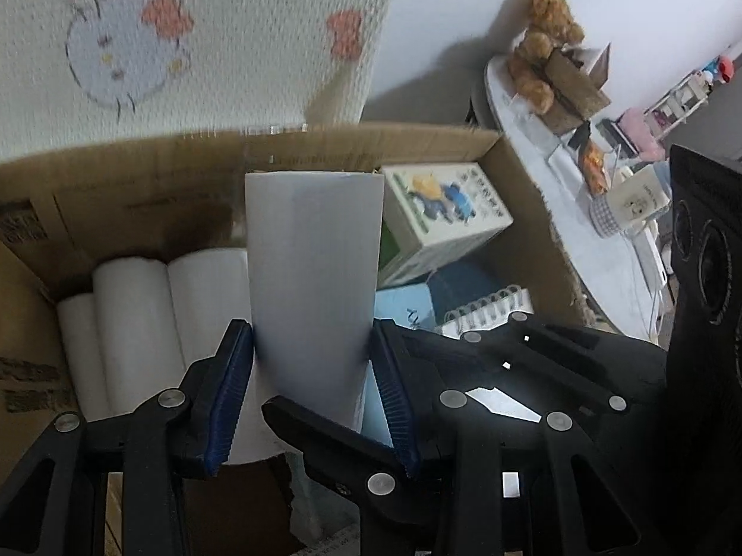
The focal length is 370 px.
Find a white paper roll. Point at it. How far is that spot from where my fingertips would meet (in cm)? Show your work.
Where the fingertips would meet: pixel (318, 335), depth ≈ 13.1 cm
White paper roll: pixel (313, 225), depth ≈ 10.1 cm
Forward = object depth - fingertip depth = 10.1 - 13.1 = -3.0 cm
Right of the fingertips ≈ -0.1 cm
Down from the fingertips ≈ -3.9 cm
Total distance = √(forward² + right² + down²) = √((-3.0)² + (-0.1)² + (-3.9)²) = 4.9 cm
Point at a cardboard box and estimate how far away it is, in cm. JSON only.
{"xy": [22, 231], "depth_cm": 11.4}
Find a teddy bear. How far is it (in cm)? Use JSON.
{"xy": [554, 27], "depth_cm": 49.5}
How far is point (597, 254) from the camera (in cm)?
48.2
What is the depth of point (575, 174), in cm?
54.8
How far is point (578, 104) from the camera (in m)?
0.505
